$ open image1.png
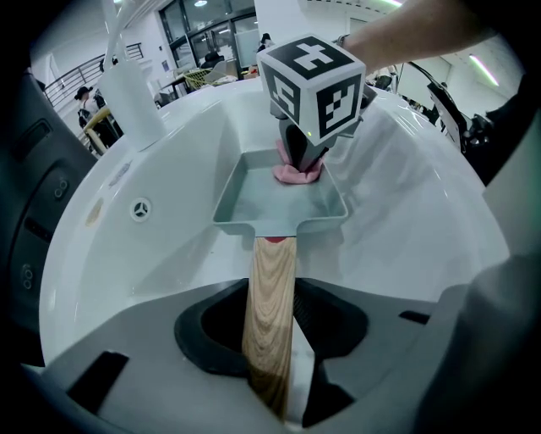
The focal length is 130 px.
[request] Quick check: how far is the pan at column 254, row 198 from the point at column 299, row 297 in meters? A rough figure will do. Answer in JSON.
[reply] {"result_m": 0.16}
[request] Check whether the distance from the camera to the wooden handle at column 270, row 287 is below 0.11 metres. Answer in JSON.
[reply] {"result": true}
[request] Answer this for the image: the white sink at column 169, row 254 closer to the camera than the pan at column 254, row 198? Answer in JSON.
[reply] {"result": true}
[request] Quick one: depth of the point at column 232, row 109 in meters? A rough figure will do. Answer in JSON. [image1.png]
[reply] {"result_m": 0.23}
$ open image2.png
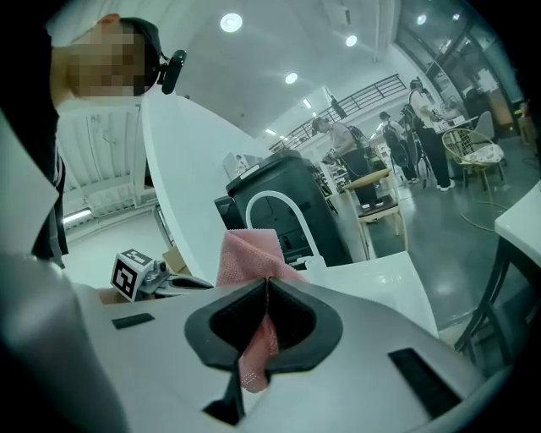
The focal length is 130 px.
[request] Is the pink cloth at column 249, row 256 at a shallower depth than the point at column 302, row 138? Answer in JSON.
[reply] {"result": true}
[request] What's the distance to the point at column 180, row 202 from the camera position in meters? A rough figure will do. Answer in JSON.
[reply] {"result_m": 0.58}
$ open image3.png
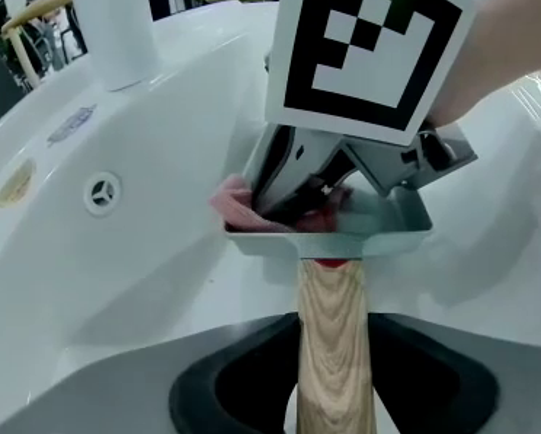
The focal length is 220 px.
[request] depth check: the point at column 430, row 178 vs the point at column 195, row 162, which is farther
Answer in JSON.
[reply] {"result": "point at column 195, row 162"}
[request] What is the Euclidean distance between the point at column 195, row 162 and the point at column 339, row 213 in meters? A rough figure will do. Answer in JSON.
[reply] {"result_m": 0.15}
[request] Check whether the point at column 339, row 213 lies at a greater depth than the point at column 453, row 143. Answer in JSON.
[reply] {"result": true}
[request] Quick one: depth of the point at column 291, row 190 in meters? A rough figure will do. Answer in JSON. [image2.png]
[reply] {"result_m": 0.70}
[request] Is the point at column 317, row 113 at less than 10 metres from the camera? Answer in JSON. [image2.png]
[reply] {"result": true}
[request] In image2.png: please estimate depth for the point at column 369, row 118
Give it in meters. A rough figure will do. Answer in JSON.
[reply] {"result_m": 3.64}
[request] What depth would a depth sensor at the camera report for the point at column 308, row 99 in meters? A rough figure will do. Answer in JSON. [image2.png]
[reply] {"result_m": 4.21}
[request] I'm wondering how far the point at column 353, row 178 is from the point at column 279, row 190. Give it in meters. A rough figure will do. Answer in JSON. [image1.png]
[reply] {"result_m": 0.16}
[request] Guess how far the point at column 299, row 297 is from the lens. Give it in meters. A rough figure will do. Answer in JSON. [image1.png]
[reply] {"result_m": 0.08}
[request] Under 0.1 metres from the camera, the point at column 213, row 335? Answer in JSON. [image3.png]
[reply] {"result": true}
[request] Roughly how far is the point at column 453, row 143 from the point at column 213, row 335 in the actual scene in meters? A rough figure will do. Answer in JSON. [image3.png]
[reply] {"result_m": 0.18}
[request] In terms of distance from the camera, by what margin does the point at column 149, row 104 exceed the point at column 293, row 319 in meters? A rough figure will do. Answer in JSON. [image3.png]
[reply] {"result_m": 0.06}
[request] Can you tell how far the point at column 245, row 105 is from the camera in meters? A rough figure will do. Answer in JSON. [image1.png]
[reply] {"result_m": 0.23}
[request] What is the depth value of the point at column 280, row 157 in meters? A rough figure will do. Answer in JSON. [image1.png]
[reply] {"result_m": 0.27}
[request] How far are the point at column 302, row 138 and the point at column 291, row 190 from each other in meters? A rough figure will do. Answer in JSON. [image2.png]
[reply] {"result_m": 5.96}
